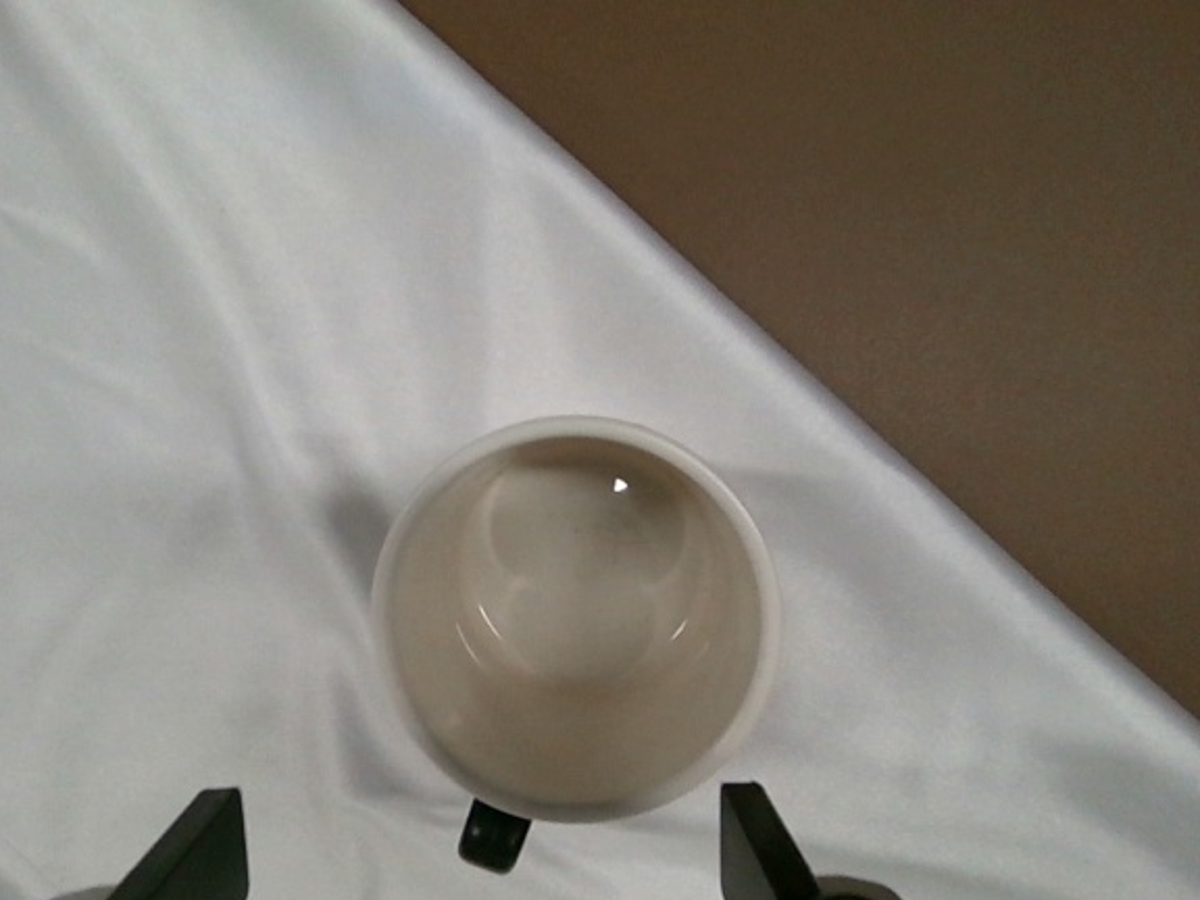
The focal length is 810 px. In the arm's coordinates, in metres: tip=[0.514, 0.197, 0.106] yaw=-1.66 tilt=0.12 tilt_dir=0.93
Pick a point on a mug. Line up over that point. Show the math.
Mug: at (576, 617)
Where the gripper would land: (526, 692)
Offset right in the picture ≈ 0.014 m
Offset up in the picture ≈ 0.020 m
Picture right, in the arm's axes = (cos(yaw), sin(yaw)) = (cos(-1.66), sin(-1.66)) = (-0.089, -0.996)
Picture up, in the arm's axes = (-sin(yaw), cos(yaw)) = (0.996, -0.089)
Move = offset right × picture right + offset up × picture up = 0.014 × (-0.089, -0.996) + 0.020 × (0.996, -0.089) = (0.019, -0.016) m
New position = tip + move = (0.514, 0.197) + (0.019, -0.016) = (0.533, 0.181) m
Length of the move = √(0.019² + (-0.016)²) = 0.025 m
Already lined up (within 0.02 m)? 0.025 ≥ 0.02, so no
